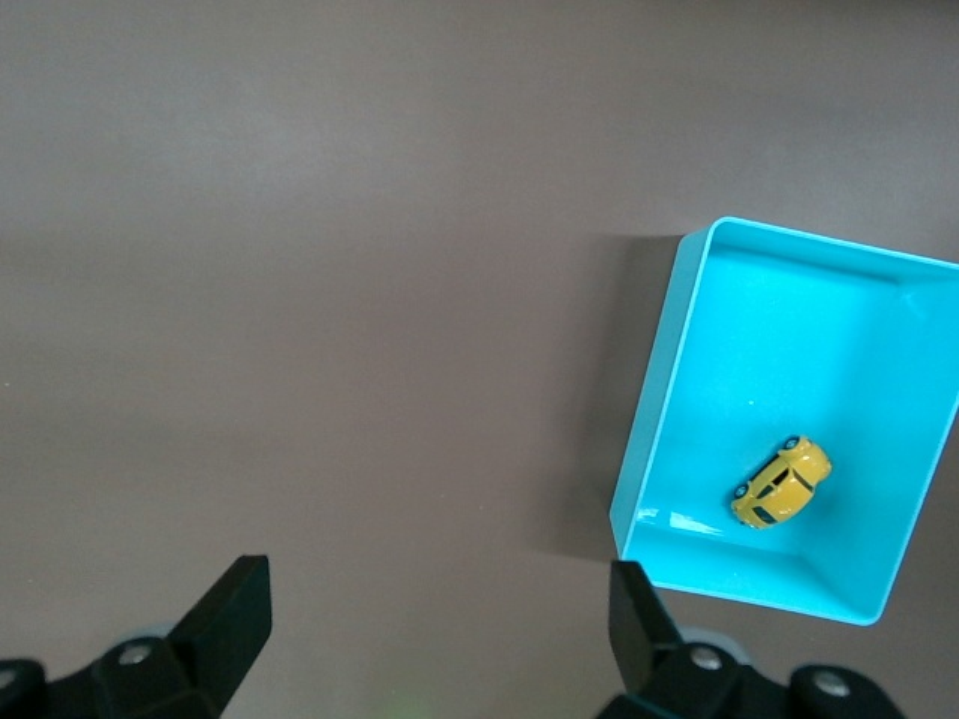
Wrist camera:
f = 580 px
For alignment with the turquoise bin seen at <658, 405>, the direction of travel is right.
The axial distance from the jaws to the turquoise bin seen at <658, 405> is 32.3 centimeters.
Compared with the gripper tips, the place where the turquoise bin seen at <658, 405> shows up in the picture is higher.
